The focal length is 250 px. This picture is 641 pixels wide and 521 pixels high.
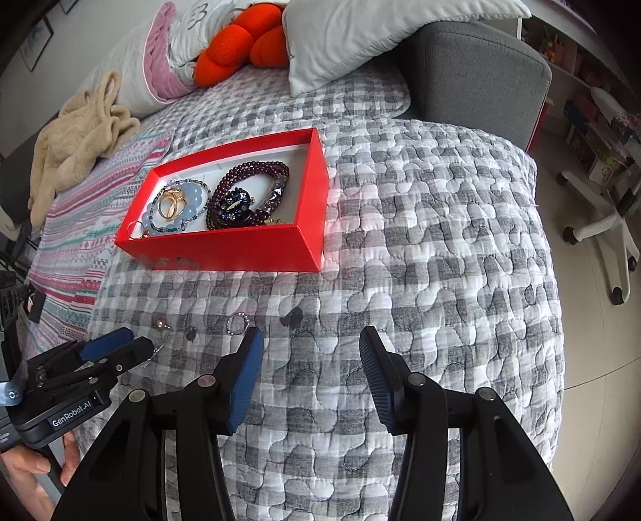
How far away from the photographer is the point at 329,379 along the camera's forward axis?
0.142m

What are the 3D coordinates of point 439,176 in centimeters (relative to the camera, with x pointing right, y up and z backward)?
(11.4, 8.5, -19.0)

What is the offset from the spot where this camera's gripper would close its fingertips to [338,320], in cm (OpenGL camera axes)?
(1.5, 0.4, -2.9)

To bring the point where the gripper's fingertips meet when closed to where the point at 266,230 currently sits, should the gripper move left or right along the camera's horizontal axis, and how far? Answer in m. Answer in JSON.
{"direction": "left", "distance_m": 0.026}

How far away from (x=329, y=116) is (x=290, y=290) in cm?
27.1

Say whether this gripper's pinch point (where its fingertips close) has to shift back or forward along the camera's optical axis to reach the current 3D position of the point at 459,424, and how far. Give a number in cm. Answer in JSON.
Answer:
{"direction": "back", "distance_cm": 6.9}

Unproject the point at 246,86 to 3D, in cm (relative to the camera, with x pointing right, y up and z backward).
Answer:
(-15.0, 41.5, -42.5)

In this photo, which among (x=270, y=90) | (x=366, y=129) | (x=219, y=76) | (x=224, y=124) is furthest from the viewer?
(x=219, y=76)

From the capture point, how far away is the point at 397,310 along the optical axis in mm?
152

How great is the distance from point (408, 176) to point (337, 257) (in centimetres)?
10.3

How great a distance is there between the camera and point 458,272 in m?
0.154

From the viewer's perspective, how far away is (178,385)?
158 mm

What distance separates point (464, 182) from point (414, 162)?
5.2cm

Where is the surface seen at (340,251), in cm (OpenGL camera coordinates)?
(2.0, 1.4, -17.9)

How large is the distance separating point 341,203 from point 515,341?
17.4cm

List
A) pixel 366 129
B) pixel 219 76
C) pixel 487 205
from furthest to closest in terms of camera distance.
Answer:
pixel 219 76
pixel 366 129
pixel 487 205

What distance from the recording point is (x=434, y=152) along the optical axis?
0.204 meters

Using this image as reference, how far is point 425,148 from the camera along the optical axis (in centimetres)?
20.8

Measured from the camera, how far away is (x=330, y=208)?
0.201 m

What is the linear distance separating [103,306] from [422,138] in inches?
16.30

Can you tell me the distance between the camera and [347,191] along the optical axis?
0.205 meters

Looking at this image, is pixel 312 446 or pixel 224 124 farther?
pixel 224 124

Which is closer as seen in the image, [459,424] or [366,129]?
[459,424]

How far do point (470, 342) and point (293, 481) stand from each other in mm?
146

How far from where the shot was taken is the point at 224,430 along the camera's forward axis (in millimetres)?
62

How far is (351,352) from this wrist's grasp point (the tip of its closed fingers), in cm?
3.2

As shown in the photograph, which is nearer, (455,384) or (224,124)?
(455,384)
